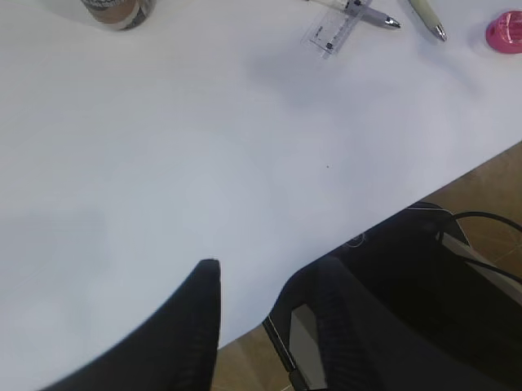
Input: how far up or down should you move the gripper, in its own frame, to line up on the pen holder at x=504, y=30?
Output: 7.0 cm up
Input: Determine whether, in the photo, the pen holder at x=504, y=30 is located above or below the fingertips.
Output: above
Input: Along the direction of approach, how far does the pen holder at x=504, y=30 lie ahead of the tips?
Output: roughly 30.2 cm
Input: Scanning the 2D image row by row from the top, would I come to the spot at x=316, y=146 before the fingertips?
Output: yes
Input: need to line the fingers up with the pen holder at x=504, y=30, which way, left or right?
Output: right
